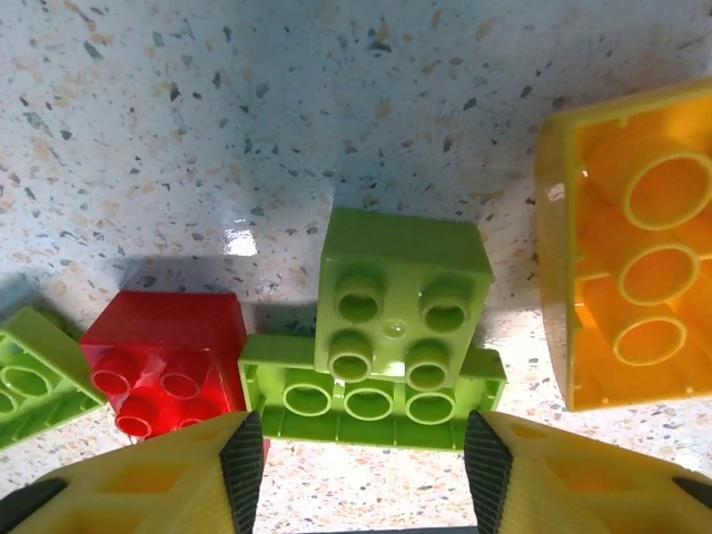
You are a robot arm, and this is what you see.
Which side edge of the image does the square green brick near x=401, y=295 fail to be nearer to than the red brick near x=167, y=350, left or right?
1: right
2: left
Answer:
2
If the red brick near x=167, y=350 is the target, is a leftward correction in the camera view the wrong move?
1: yes
2: no
Answer:
2
To make the square green brick near x=401, y=295 bump the orange brick near x=629, y=284 by a sideways shove, should the shove go rightward or leftward, as the camera sees it?
1: rightward
2: leftward
Answer:
1
If a vertical line through the gripper splits the frame and I delete the piece lacking the orange brick near x=629, y=284, is it the left or right piece that gets deleted?
1: right
2: left
Answer:
2
If this photo were converted to a disparity image with closer points shown lighter, which would be darker, the long green brick near x=373, y=401 or the orange brick near x=629, y=284?
1: the orange brick
2: the long green brick
Answer:
2
